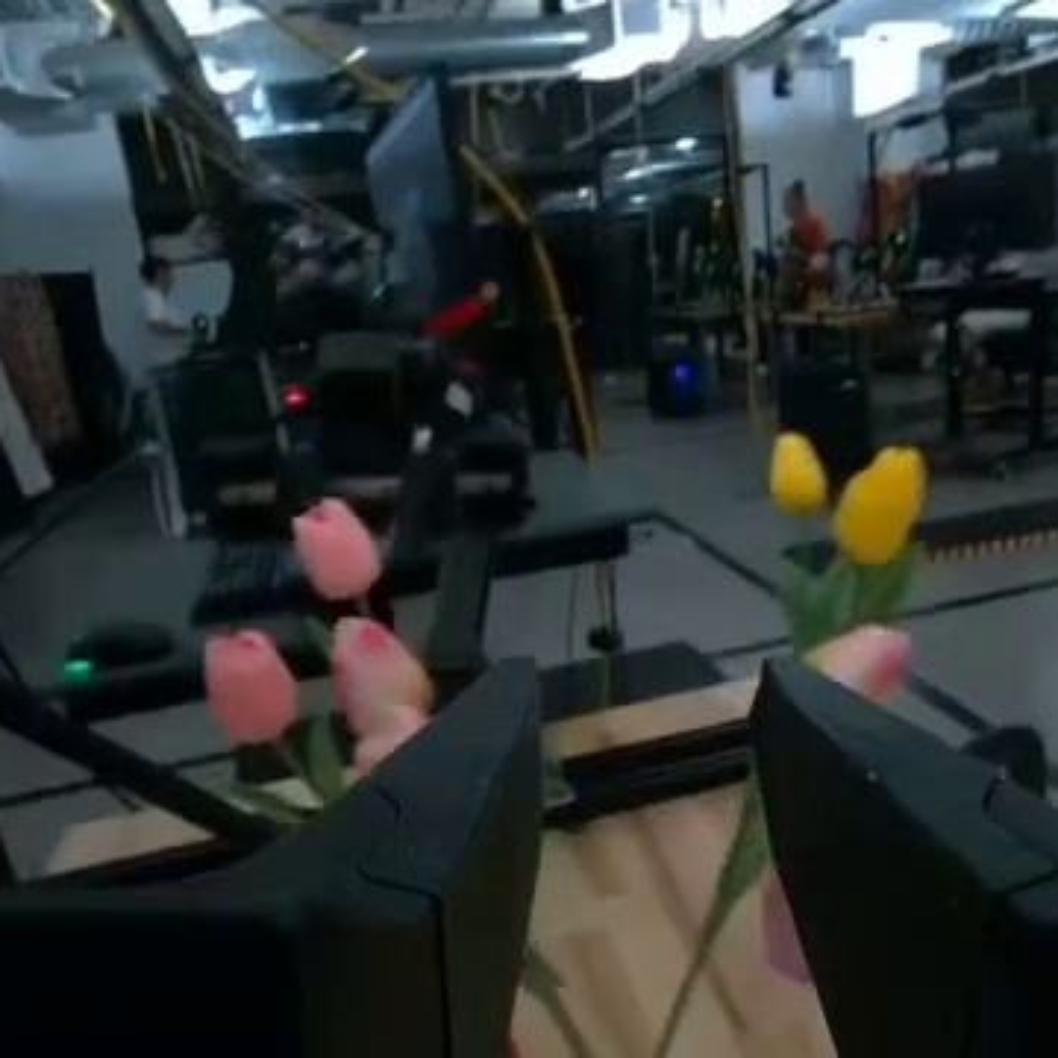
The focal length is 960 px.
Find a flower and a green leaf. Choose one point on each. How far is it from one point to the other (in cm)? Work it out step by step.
Flower: pixel (339, 559), depth: about 47.4 cm
Green leaf: pixel (745, 865), depth: about 37.7 cm
Gap in the image plane: about 21.8 cm
Depth gap = 47.4 - 37.7 = 9.7 cm
Straight-line distance = sqrt(gap in the image plane^2 + depth gap^2) = sqrt(21.8^2 + 9.7^2) = 23.9 cm
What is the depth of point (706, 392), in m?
5.91
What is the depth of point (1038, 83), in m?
5.16
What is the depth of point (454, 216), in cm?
106.3
